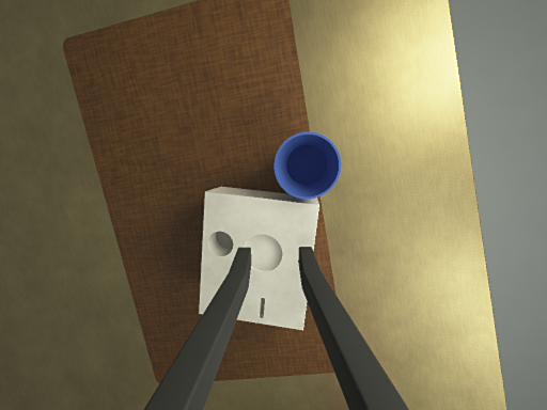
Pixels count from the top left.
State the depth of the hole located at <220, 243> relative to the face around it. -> about 33 millimeters
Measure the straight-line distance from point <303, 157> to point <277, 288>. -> about 187 millimeters
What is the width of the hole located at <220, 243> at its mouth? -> about 35 millimeters
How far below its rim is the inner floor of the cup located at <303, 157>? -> about 72 millimeters
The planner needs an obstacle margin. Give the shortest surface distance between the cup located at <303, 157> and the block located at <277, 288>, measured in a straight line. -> about 6 millimeters
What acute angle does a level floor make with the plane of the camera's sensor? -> about 12 degrees
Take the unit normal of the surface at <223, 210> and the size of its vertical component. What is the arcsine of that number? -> about 90 degrees
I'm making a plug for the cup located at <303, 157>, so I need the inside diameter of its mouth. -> about 73 millimeters
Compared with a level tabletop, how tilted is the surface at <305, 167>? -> about 0 degrees
